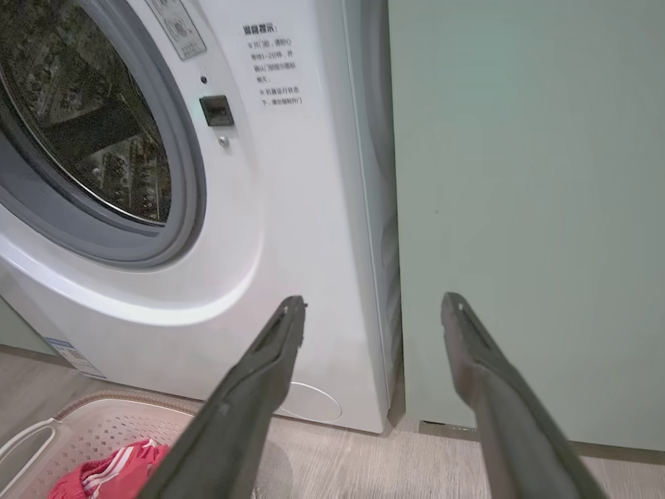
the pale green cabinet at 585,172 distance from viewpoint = 8.0 in
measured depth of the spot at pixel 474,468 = 18.3 in
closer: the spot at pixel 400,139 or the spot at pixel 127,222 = the spot at pixel 400,139
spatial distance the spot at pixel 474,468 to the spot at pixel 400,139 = 19.1 in
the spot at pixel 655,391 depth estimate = 11.9 in
